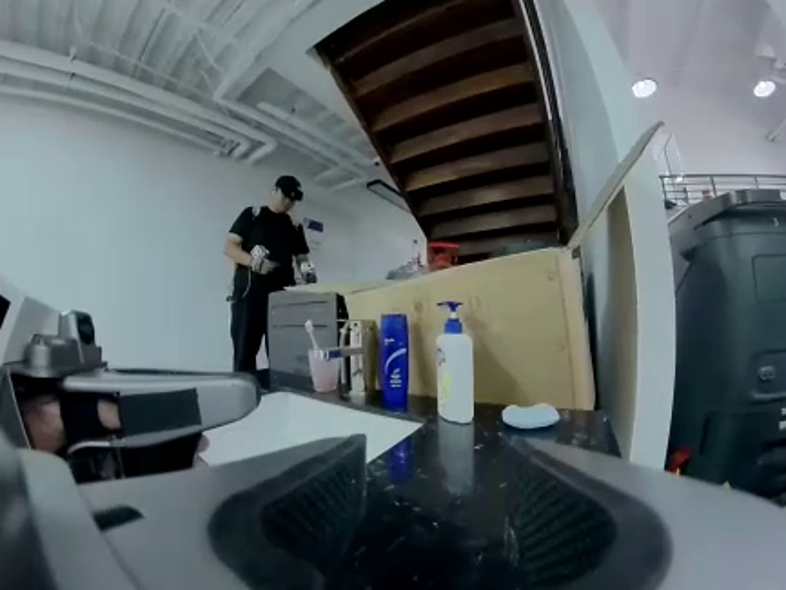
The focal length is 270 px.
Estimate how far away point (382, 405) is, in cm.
52.9
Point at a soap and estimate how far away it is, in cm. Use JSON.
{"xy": [530, 416], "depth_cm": 39.0}
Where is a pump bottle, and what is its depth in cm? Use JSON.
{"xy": [454, 367], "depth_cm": 43.7}
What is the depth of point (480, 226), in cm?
255.5
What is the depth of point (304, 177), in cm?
292.0
